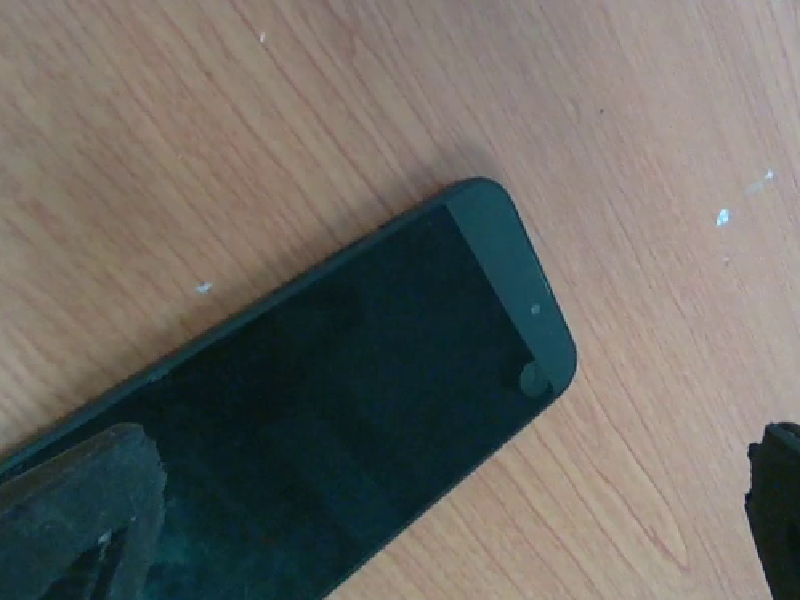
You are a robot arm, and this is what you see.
Along where the gripper points, the separation between its tips and the phone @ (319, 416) is 4.5 cm.
Horizontally, the phone is offset from the gripper to the left.
